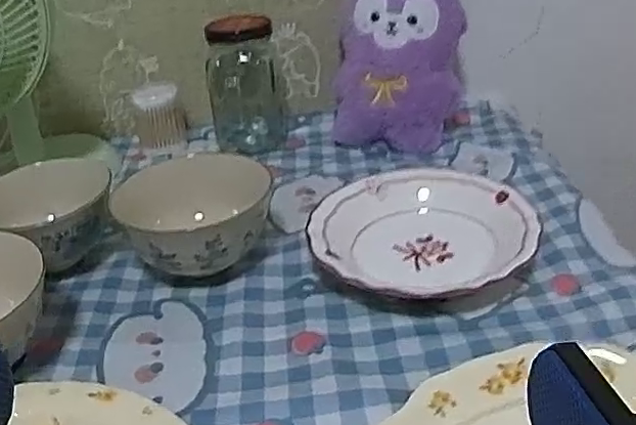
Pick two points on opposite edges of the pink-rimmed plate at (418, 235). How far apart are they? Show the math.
True span ~ 17.4 cm
Opposite edges: (307, 234), (540, 234)
Span in pixels = 540 - 307 = 233 px
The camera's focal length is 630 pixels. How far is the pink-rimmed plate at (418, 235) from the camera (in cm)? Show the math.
Depth = focal length * true span / span in pixels = 630 * 17.4 / 233 = 47.0 cm
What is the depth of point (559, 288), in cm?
41.6
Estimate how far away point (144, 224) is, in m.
0.490
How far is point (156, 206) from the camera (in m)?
0.506
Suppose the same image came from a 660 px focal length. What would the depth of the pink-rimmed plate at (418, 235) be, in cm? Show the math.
Depth = focal length * true span / span in pixels = 660 * 17.4 / 233 = 49.3 cm
